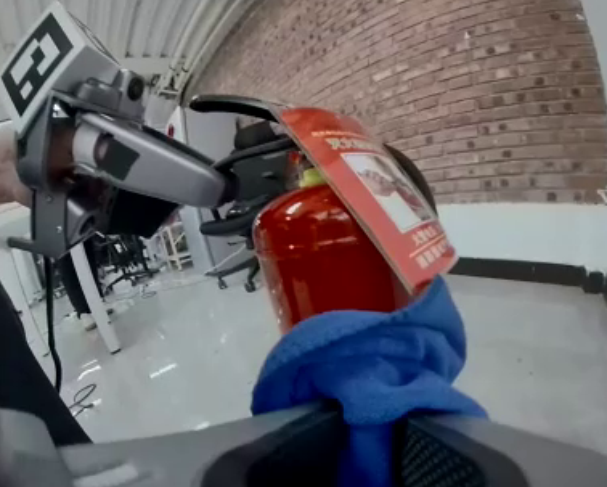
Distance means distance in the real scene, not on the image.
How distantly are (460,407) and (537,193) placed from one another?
1.144 m

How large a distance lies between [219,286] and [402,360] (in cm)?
187.1

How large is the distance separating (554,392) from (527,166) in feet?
3.011

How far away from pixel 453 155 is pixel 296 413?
1.254 meters

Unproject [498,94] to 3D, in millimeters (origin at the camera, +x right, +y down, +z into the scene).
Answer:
(777, -698, 768)

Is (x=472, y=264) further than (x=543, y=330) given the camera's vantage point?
Yes

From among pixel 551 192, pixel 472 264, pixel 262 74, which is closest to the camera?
pixel 551 192

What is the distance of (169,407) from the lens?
0.572 metres

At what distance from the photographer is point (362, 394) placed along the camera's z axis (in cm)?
7.9

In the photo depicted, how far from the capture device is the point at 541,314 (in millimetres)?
509

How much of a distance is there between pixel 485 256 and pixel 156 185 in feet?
3.896

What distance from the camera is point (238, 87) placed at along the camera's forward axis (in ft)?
7.925

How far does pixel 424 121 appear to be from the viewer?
1076mm

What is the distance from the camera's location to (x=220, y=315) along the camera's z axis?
1214 millimetres

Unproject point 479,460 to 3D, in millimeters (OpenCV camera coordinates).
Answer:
(43, 57, 36)

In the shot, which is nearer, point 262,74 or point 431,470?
point 431,470

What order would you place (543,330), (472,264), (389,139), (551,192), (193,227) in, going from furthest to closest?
(193,227), (389,139), (472,264), (551,192), (543,330)

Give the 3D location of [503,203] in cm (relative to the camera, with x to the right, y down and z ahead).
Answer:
(86.1, -21.5, 84.5)

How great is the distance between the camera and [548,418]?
0.706 ft

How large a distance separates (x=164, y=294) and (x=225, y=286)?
2.158ft

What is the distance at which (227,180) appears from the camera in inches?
6.90

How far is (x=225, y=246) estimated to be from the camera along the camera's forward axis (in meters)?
2.286

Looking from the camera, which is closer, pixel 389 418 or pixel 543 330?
pixel 389 418
